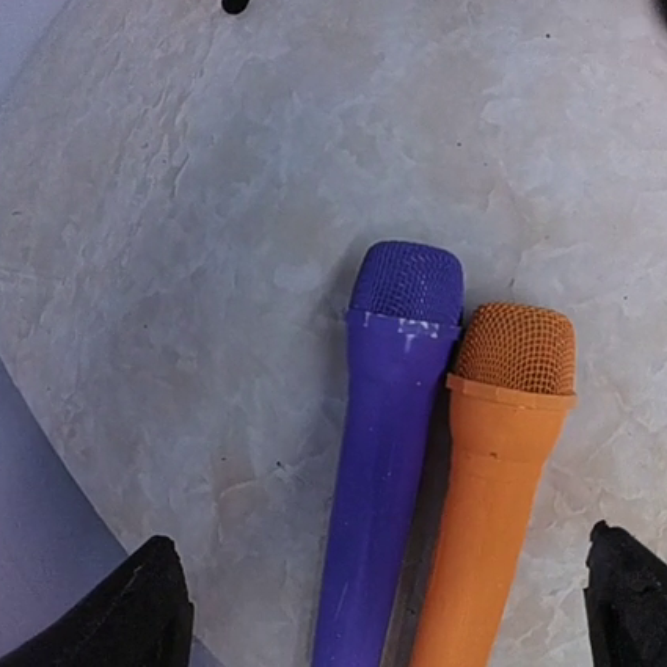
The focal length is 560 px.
Question: A cursor meant for the orange microphone at pixel x=512, y=380 was placed on the purple microphone at pixel x=404, y=314 by mistake. Which direction, as seen in this photo, corrects it: right or left?
Answer: right

Question: Imagine a barrier running down the right edge of the frame. Which would be nearer to it sideways, the orange microphone at pixel x=512, y=380 or the purple microphone at pixel x=404, y=314?
Answer: the orange microphone

Question: If air were blown at the tripod stand at pixel x=233, y=0 from the photo's middle outward, which way would the tripod stand at pixel x=233, y=0 be pushed, right or left?
Answer: left

Question: Which half of the photo should I crop off to keep the part of the tripod stand at pixel x=233, y=0, right or left?
Answer: right

